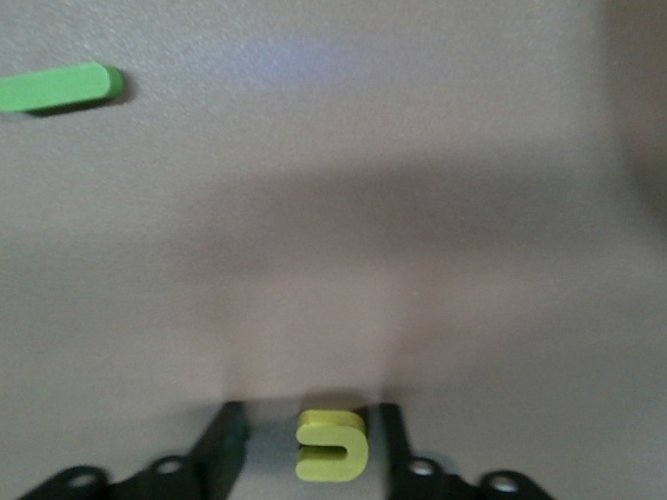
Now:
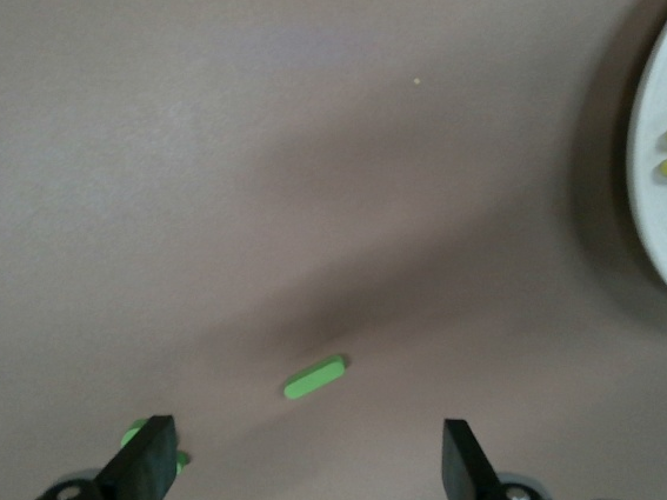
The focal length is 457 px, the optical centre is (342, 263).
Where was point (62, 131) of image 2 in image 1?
out of view
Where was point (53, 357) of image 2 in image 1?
out of view
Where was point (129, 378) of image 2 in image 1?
out of view
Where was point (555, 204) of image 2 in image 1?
out of view
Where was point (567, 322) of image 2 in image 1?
[529, 163]
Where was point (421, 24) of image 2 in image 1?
out of view
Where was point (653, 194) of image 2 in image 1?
out of view
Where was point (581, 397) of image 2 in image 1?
[509, 311]
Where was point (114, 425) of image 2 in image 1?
out of view
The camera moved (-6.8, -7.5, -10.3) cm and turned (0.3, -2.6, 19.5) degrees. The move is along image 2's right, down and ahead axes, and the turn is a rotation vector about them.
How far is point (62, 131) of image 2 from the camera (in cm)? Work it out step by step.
Match in image 1: out of view, so can't triangulate
Depth by eye: about 19.5 cm
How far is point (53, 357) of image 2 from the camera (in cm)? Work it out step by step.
Match in image 1: out of view, so can't triangulate
Depth by eye: about 22.2 cm
